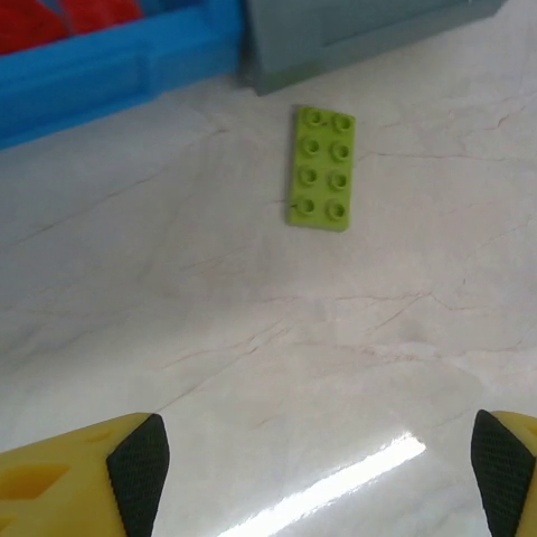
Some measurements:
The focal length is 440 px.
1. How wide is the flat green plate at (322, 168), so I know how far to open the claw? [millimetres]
32
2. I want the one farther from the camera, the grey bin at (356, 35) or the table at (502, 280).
table
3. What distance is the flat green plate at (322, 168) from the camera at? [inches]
9.0
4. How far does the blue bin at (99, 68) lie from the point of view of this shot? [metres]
0.165
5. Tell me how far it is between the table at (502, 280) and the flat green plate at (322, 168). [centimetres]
12.7
